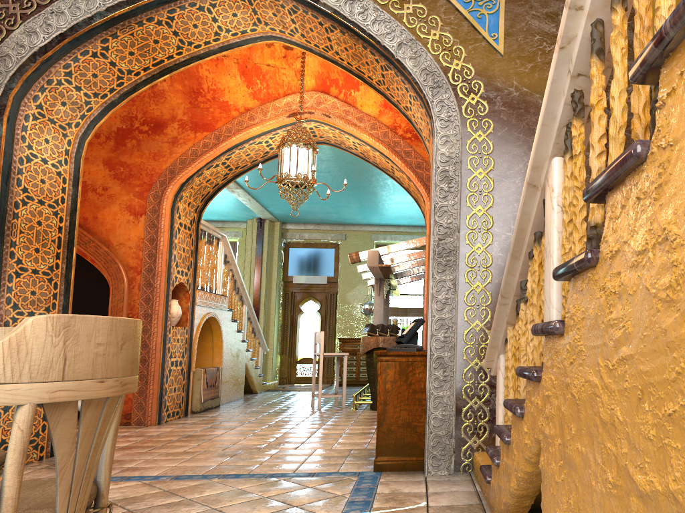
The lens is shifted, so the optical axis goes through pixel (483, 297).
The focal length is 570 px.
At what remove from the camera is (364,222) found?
15637 mm

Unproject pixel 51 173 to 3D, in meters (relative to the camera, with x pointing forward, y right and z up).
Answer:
(5.38, -4.07, 1.17)

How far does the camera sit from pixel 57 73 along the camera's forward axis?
5.07 m

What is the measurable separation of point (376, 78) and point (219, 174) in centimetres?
401

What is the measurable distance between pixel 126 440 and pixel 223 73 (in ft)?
16.2

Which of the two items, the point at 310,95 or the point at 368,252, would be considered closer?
the point at 310,95

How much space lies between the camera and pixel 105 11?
4.91 meters

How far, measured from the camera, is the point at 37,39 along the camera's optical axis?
4.75 meters

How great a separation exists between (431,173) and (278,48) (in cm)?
359

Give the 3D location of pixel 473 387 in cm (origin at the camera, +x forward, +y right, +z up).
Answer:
(498, -4, -79)

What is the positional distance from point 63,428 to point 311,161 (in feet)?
20.4

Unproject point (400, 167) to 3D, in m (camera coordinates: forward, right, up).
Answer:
(8.32, -1.19, 1.89)

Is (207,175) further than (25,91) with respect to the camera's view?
Yes

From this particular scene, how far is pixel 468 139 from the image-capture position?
5.17m

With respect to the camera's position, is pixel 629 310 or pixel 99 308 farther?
pixel 99 308

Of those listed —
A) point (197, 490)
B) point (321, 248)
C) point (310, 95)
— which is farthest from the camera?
point (321, 248)

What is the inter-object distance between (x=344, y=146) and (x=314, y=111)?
1.05 metres

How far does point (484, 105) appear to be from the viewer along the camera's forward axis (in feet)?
17.1

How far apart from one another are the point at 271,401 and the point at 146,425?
351cm

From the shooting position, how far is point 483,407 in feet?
16.3

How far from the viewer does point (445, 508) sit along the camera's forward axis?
3825 millimetres

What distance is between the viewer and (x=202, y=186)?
8.55 meters

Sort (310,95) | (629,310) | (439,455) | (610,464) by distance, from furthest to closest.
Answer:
(310,95) > (439,455) > (610,464) > (629,310)
